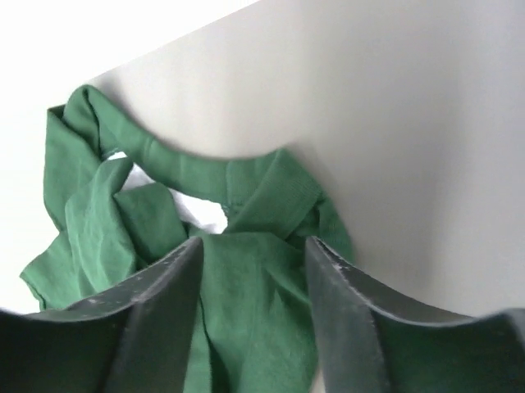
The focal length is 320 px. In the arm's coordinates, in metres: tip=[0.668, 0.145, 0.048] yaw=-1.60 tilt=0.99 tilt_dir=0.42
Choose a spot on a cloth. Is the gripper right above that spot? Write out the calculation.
Cloth: at (252, 341)
Spot straight below the gripper: (256, 242)
Gap right in the picture ≈ -0.005 m
Gap up in the picture ≈ -0.050 m
Picture right, in the arm's axes = (cos(yaw), sin(yaw)) = (cos(-1.60), sin(-1.60)) = (-0.029, -1.000)
Picture up, in the arm's axes = (-sin(yaw), cos(yaw)) = (1.000, -0.029)
Move = gap right * picture right + gap up * picture up = -0.005 * (-0.029, -1.000) + (-0.050) * (1.000, -0.029) = (-0.050, 0.006) m
New position = tip + move = (0.668, 0.145) + (-0.050, 0.006) = (0.618, 0.151) m
Length of the move = sqrt((-0.050)^2 + 0.006^2) = 0.050 m
Lined up (within 0.02 m)? 0.050 >= 0.02, so no
